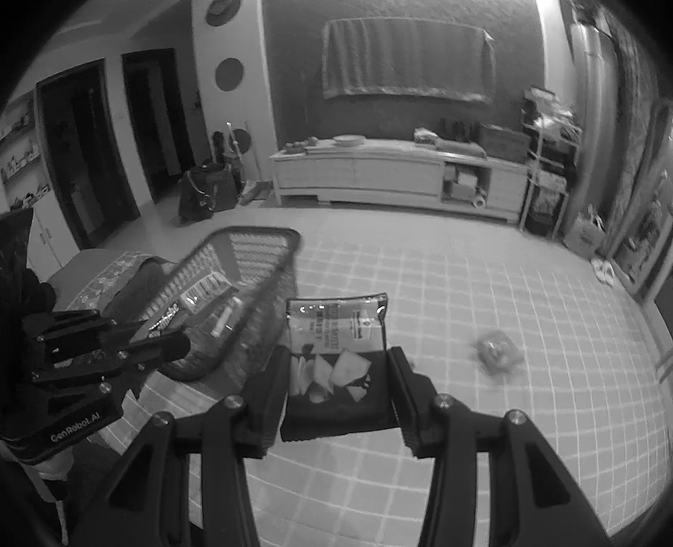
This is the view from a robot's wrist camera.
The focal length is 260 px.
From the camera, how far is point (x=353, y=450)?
about 22.6 centimeters
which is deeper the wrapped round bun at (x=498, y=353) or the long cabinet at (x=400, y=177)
the long cabinet
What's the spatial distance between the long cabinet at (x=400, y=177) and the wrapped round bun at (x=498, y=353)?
about 126.1 centimeters
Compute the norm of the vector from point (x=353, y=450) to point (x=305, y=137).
about 181.1 centimeters
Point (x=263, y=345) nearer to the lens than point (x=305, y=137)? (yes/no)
yes
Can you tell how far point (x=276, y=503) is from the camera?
about 18.0 centimeters
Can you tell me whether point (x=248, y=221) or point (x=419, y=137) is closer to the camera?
point (x=419, y=137)
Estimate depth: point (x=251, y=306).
about 24.3 centimeters
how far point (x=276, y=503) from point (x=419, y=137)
about 156.2 centimeters
